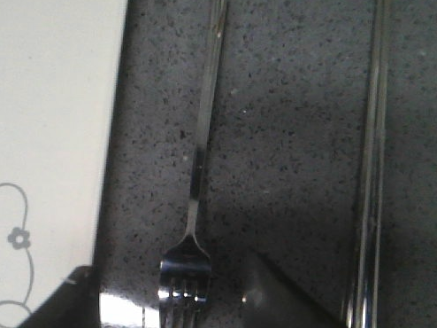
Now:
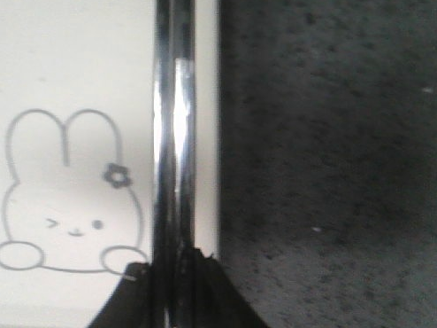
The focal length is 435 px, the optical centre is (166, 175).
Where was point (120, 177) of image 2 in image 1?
[21, 240]
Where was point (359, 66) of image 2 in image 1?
[216, 171]
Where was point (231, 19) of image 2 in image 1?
[124, 129]
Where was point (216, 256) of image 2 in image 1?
hidden
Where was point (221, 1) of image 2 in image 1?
[118, 116]
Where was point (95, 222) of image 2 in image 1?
out of view
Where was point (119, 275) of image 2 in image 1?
out of view
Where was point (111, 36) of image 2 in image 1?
[35, 132]
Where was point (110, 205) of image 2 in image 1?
[9, 264]
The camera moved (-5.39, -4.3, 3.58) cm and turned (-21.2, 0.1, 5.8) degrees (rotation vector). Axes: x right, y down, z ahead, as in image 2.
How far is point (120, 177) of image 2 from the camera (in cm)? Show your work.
Match in image 1: (21, 240)
Lens distortion: small
Corrected for the turn = (21, 240) rotated by (21.2, -0.1, -5.8) degrees = (18, 92)
Parallax in x = 18 - 120 = -102 px
Pixels from centre = 18 - 166 = -148 px
Depth = (focal length · move right - pixels from centre · move ahead) / parallax = (435 · (-5.39) - (-148) · 3.58) / (-102) = (-2344.65 - (-529.84)) / (-102) = -1814.81 / (-102) = 17.8 cm
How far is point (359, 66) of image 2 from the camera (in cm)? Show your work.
Match in image 1: (216, 171)
Lens distortion: small
Corrected for the turn = (216, 171) rotated by (21.2, -0.1, -5.8) degrees = (210, -4)
Parallax in x = 210 - 359 = -149 px
Pixels from centre = 210 - 166 = 44 px
Depth = (focal length · move right - pixels from centre · move ahead) / parallax = (435 · (-5.39) - 44 · 3.58) / (-149) = (-2344.65 - 157.52) / (-149) = -2502.17 / (-149) = 16.8 cm
